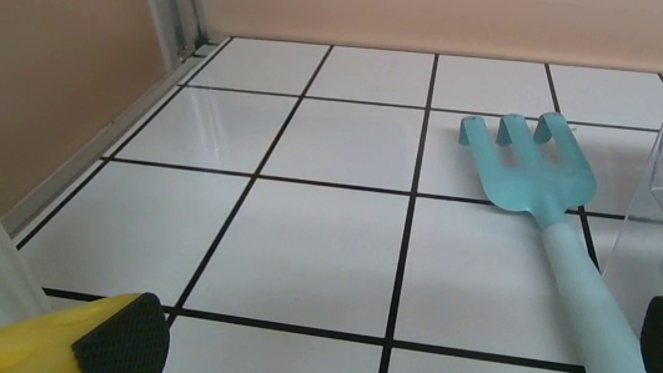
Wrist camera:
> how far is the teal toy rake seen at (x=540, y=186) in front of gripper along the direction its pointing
162 millimeters
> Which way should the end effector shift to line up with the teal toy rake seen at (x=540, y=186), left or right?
right
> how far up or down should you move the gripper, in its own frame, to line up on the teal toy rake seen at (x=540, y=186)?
71 millimeters down
